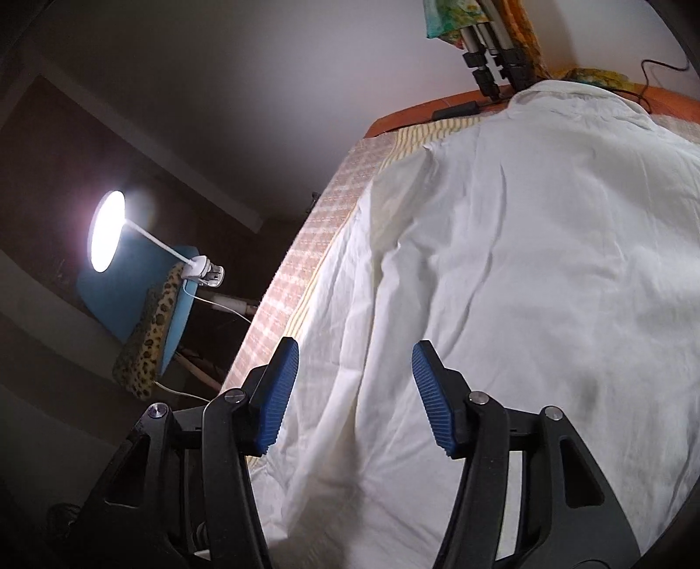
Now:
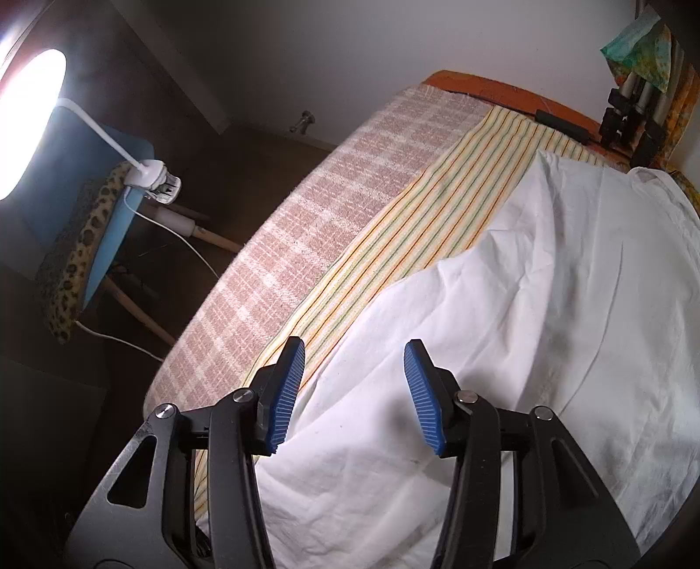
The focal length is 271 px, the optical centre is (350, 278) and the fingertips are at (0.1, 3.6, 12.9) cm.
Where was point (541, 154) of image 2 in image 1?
[425, 146]
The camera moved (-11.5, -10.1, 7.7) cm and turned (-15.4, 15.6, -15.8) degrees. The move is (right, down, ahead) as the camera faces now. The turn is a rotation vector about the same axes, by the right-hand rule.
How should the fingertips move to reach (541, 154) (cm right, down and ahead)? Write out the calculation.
In image 1: (425, 146)
Lens distortion: too large to triangulate
Estimated depth ≈ 20.5 cm
Right of the camera ≈ 19.7 cm
Down from the camera ≈ -12.8 cm
Offset = (right, down, depth) - fingertips = (19.7, -12.8, 20.5) - (0.1, 3.6, 12.9) = (19.6, -16.4, 7.6) cm
Would closing now pinch that exact spot? no
